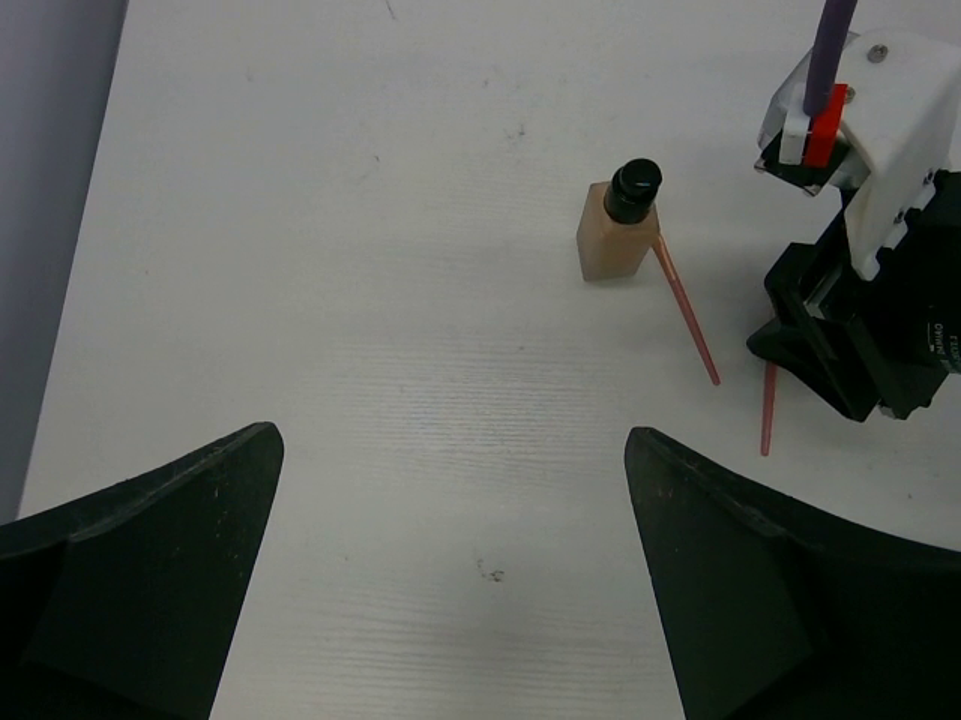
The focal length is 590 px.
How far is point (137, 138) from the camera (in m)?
0.394
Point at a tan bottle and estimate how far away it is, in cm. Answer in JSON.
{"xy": [619, 231], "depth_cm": 29.0}
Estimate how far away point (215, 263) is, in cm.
37.1
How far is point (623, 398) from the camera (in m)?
0.339
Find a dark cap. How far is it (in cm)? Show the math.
Location: (628, 198)
Edges: (617, 222), (648, 159)
Span in the image = √((648 - 617)² + (222 - 159)²) = 70 px
True span ≈ 3.2 cm
Distance = focal length × true span / span in the image = 590 × 3.2 / 70 = 27.0 cm
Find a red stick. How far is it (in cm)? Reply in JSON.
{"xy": [665, 258], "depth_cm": 35.3}
